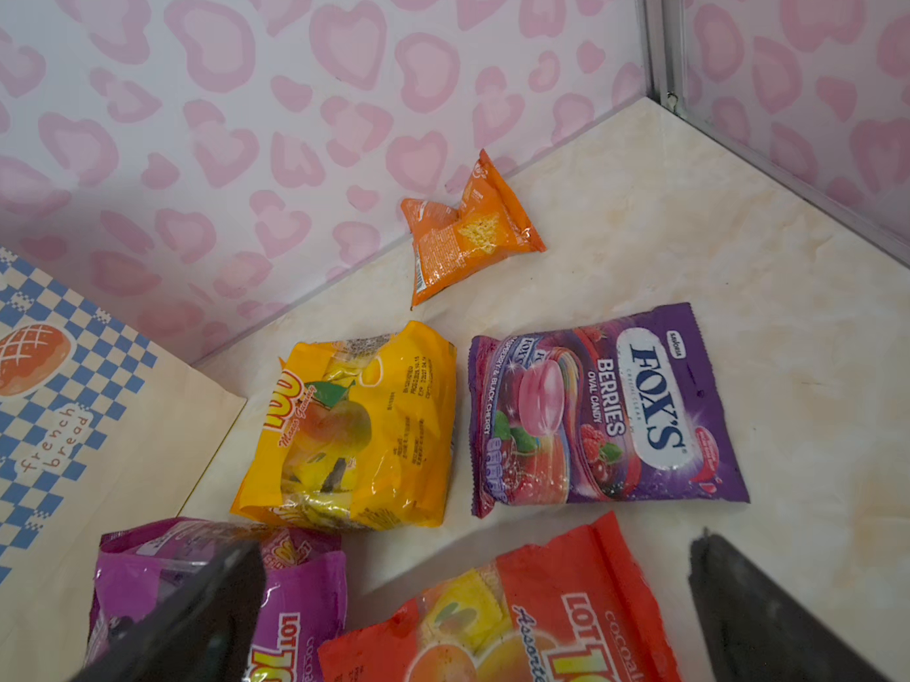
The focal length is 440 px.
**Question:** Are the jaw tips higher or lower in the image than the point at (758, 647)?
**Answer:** higher

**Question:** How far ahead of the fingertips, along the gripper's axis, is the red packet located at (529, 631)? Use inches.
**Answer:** 2.5 in

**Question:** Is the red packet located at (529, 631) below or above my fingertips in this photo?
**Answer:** below

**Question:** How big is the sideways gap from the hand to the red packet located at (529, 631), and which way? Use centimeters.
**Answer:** 2.9 cm right

